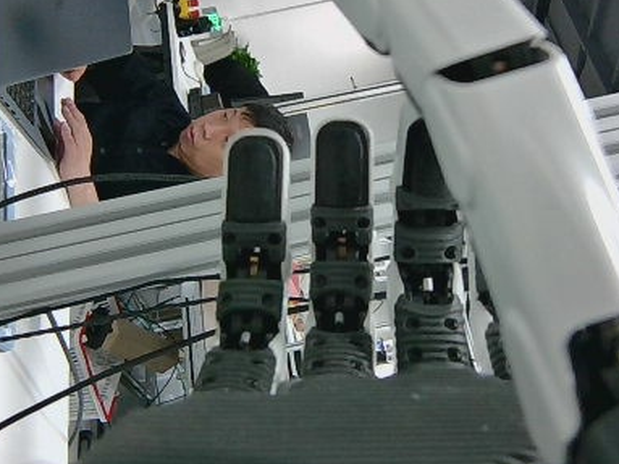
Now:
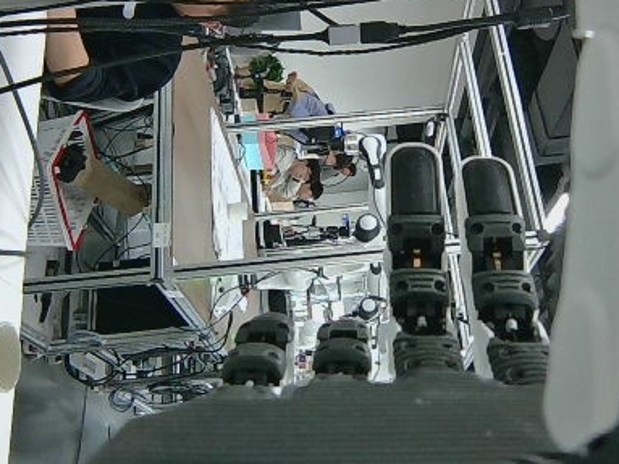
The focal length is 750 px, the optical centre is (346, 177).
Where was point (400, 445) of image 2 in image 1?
on the gripper
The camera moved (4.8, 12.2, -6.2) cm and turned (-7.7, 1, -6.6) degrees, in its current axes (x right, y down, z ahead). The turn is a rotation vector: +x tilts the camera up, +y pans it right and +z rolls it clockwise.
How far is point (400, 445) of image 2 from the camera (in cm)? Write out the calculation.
In image 1: it moves with the camera, so can't triangulate
Estimated depth ≈ 11.0 cm
